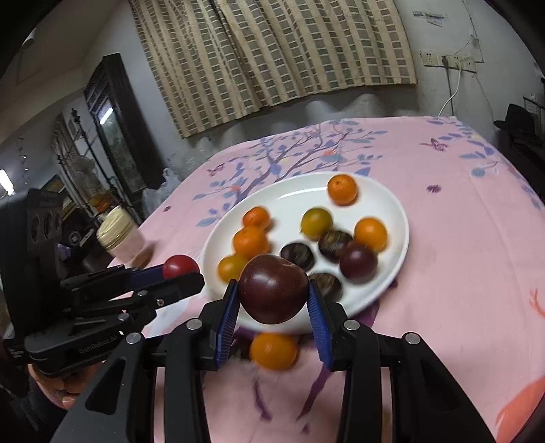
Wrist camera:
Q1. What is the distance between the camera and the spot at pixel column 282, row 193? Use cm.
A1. Close to 34.2 cm.

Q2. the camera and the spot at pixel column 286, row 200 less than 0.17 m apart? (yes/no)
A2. No.

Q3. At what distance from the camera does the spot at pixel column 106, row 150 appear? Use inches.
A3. 52.9 in, roughly.

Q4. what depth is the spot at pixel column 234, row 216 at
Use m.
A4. 0.326 m from the camera.

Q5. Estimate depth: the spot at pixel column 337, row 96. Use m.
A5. Maybe 0.858 m.

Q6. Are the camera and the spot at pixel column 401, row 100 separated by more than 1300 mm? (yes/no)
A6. No.

